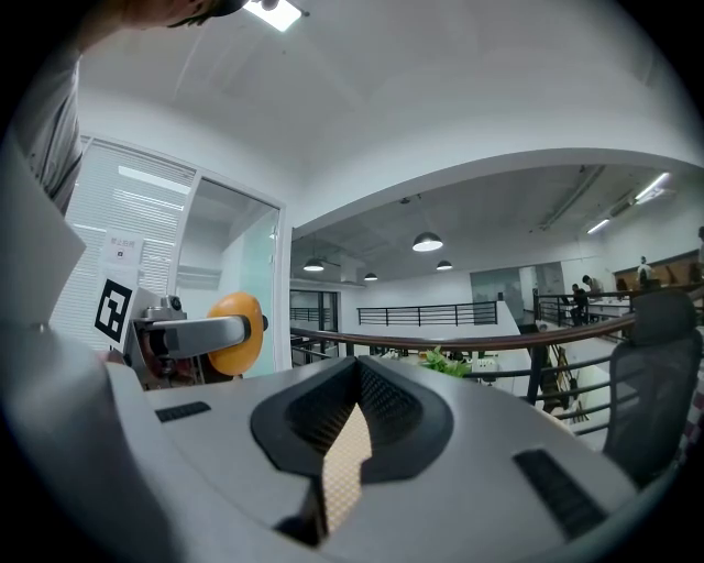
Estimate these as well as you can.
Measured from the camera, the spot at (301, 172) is 1.99 m away.
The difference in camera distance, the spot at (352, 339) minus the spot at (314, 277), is -4.26 m.
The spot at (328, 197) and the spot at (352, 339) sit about 1.41 m from each other.
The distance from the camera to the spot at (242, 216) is 1.53 m.
